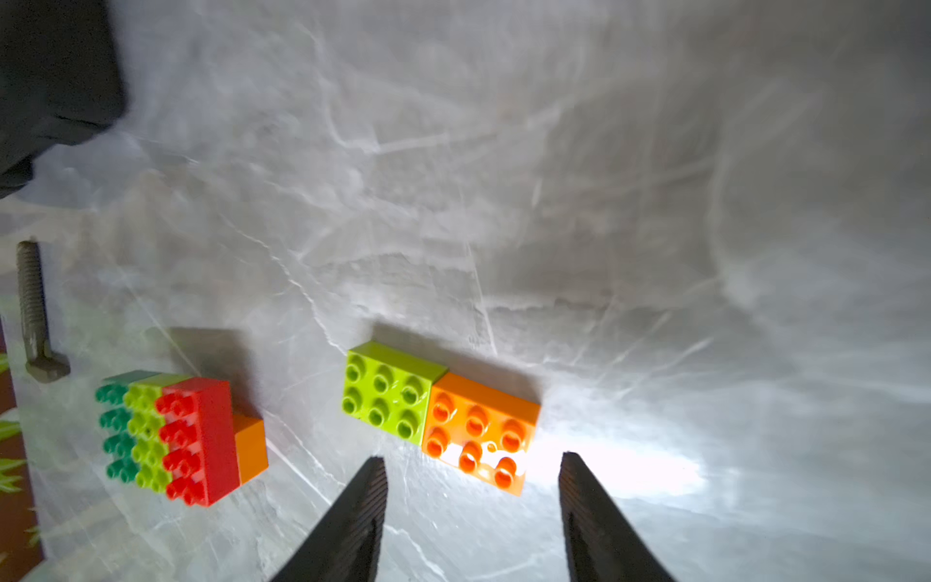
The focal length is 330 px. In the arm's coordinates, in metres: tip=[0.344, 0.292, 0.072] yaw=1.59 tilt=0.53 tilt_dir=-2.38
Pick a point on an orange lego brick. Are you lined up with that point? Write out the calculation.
Orange lego brick: pixel (480, 429)
Where the gripper would land: (506, 406)
Error right in the image ≈ -0.011 m
Error up in the image ≈ -0.010 m
Image right, in the arm's axes = (cos(yaw), sin(yaw)) = (cos(1.59), sin(1.59)) = (-0.019, 1.000)
Image up, in the arm's axes = (-sin(yaw), cos(yaw)) = (-1.000, -0.019)
Move = error right × image right + error up × image up = -0.011 × (-0.019, 1.000) + (-0.010) × (-1.000, -0.019) = (0.010, -0.011) m
Target = tip + move = (0.344, 0.292) + (0.010, -0.011) = (0.354, 0.281) m
Length of the move = √(0.010² + (-0.011)²) = 0.015 m
Lined up (within 0.02 m)? 0.015 < 0.02, so yes
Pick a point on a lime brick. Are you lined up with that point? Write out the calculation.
Lime brick: pixel (389, 379)
Where the gripper would land: (506, 406)
Error right in the image ≈ -0.056 m
Error up in the image ≈ 0.006 m
Image right, in the arm's axes = (cos(yaw), sin(yaw)) = (cos(1.59), sin(1.59)) = (-0.019, 1.000)
Image up, in the arm's axes = (-sin(yaw), cos(yaw)) = (-1.000, -0.019)
Move = error right × image right + error up × image up = -0.056 × (-0.019, 1.000) + 0.006 × (-1.000, -0.019) = (-0.005, -0.056) m
Target = tip + move = (0.344, 0.292) + (-0.005, -0.056) = (0.339, 0.236) m
Length of the move = √((-0.005)² + (-0.056)²) = 0.056 m
Lined up (within 0.02 m)? 0.056 ≥ 0.02, so no
